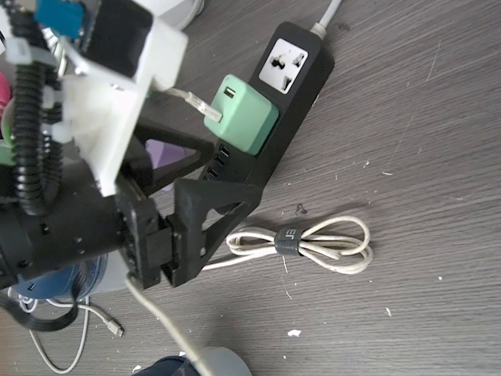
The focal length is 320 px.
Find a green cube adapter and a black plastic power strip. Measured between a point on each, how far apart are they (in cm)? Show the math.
Green cube adapter: at (245, 125), depth ≈ 23.3 cm
Black plastic power strip: at (232, 165), depth ≈ 26.4 cm
Difference in the image plane ≈ 2.6 cm
Depth difference = 26.4 - 23.3 = 3.1 cm
Distance = sqrt(difference in the image plane^2 + depth difference^2) = sqrt(2.6^2 + 3.1^2) = 4.0 cm
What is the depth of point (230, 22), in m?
0.33
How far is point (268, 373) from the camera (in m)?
0.29
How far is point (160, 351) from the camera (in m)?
0.36
